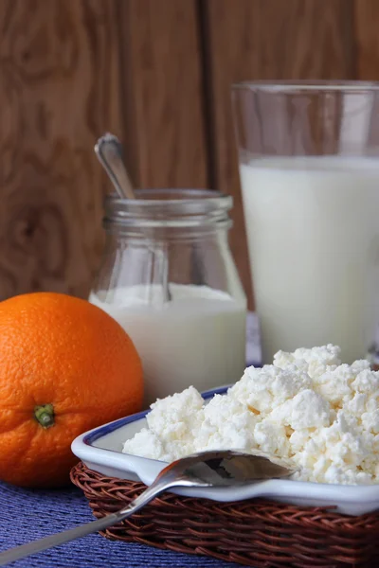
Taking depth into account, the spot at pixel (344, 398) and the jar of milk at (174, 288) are 0.152 metres apart.
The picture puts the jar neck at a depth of 0.624 metres.
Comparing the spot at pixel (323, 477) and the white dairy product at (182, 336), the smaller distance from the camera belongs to the spot at pixel (323, 477).
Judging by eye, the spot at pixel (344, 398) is 0.497 metres from the camera.
